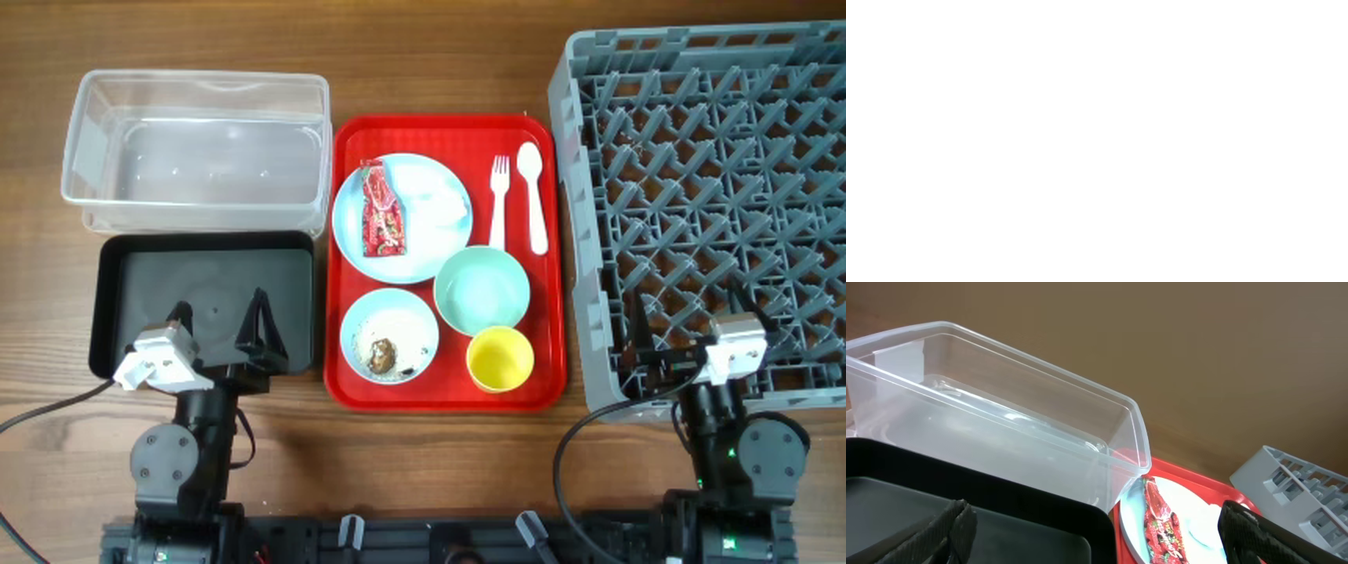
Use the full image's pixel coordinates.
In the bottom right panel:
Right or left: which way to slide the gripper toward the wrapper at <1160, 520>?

The wrapper at <1160, 520>? right.

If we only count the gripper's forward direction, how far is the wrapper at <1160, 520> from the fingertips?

17.3 cm forward.

